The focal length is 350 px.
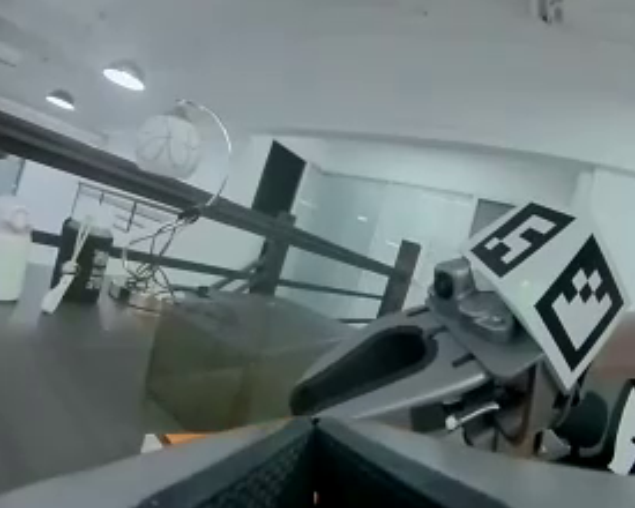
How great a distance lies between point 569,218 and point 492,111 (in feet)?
9.476

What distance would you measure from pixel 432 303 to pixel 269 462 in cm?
17.5

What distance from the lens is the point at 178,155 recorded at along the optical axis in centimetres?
60.1

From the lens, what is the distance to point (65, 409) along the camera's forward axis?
0.773ft

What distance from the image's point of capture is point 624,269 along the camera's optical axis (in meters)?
1.909

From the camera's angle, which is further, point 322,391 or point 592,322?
point 322,391

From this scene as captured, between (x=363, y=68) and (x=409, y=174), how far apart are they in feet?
5.868

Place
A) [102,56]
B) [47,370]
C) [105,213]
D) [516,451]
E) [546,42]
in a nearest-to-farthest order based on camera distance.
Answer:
[516,451], [47,370], [105,213], [546,42], [102,56]

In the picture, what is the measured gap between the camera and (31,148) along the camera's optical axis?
23.85 inches

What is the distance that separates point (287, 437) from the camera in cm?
9.1

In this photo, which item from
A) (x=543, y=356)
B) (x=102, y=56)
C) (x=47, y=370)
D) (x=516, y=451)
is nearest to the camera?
(x=543, y=356)

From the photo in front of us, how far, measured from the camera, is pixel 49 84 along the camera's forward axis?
14.399 feet

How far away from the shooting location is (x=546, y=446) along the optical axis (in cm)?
18.8

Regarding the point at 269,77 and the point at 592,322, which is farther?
the point at 269,77

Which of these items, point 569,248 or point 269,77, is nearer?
point 569,248

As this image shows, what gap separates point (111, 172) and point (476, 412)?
87.0cm

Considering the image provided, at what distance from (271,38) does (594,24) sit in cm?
342.2

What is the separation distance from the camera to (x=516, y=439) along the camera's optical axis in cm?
16.9

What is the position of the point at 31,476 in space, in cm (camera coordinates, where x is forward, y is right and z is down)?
(15.6, -17.5, 13.8)

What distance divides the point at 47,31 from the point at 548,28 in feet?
19.295

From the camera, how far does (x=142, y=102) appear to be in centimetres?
492.1

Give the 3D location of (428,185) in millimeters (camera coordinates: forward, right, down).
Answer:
(4465, 1471, -904)

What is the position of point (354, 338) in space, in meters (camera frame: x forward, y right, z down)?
(0.236, 0.025, 0.058)
